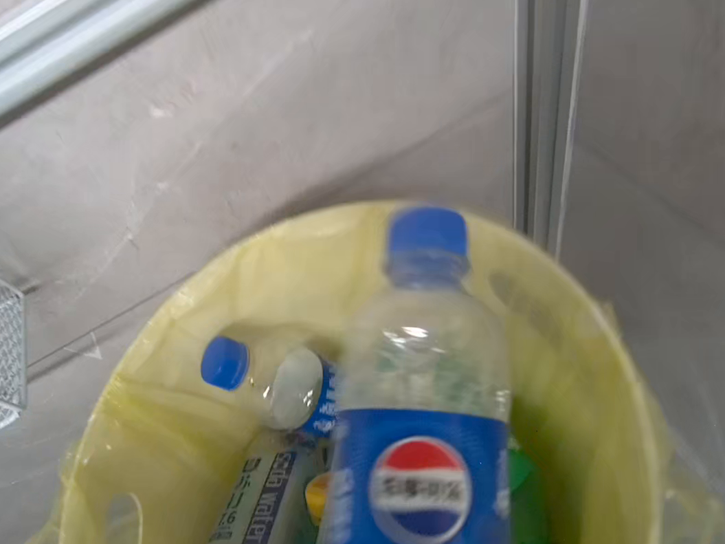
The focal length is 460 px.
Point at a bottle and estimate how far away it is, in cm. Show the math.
Pixel: (275, 374)
Edge pixels: (252, 411), (301, 344)
Apparent size = √((301 - 252)² + (411 - 344)²) = 83 px
Real size ≈ 5.7 cm
Depth = focal length × real size / apparent size = 460 × 5.7 / 83 = 31.6 cm
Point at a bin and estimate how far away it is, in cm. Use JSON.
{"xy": [152, 465], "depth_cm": 28.3}
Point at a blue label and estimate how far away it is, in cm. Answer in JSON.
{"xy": [312, 428], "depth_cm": 32.9}
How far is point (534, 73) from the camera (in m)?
0.361
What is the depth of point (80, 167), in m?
0.321
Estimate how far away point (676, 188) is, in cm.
32.4
